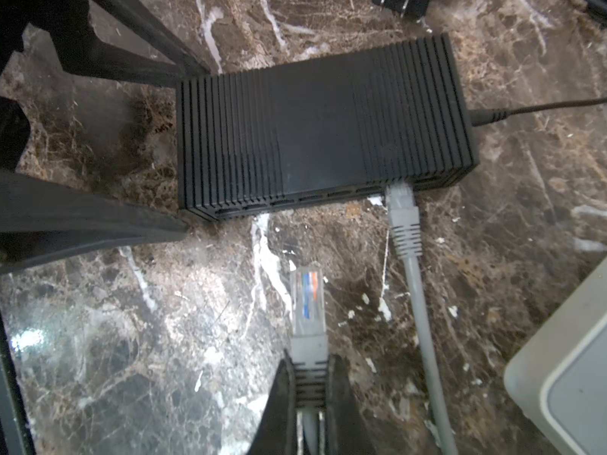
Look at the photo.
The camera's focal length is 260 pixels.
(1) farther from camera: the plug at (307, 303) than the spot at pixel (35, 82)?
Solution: No.
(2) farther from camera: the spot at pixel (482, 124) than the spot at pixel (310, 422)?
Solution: Yes.
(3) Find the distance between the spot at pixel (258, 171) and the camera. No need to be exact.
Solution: Roughly 12 cm from the viewpoint.
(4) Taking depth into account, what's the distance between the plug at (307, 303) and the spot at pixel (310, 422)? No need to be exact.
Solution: 3 cm or so.
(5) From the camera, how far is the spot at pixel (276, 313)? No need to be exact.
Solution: It's 14 cm away.
